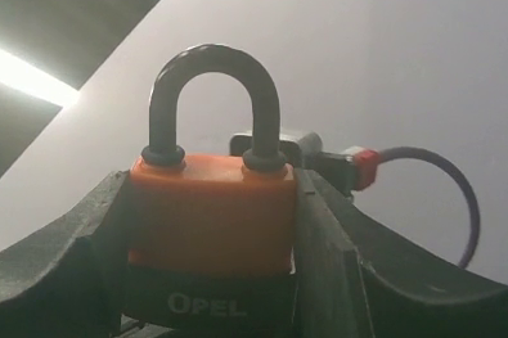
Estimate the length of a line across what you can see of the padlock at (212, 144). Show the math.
Real size ≈ 7.0 cm
Edges: (207, 323), (215, 45)
Apparent size = sqrt((215 - 207)^2 + (323 - 45)^2) = 278 px
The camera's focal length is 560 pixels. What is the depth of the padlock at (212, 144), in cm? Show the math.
Depth = focal length * real size / apparent size = 560 * 7.0 / 278 = 14.1 cm
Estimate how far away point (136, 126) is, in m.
0.834
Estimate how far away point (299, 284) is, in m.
0.132
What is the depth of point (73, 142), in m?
0.866
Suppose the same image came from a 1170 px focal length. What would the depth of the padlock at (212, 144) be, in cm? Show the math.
Depth = focal length * real size / apparent size = 1170 * 7.0 / 278 = 29.5 cm
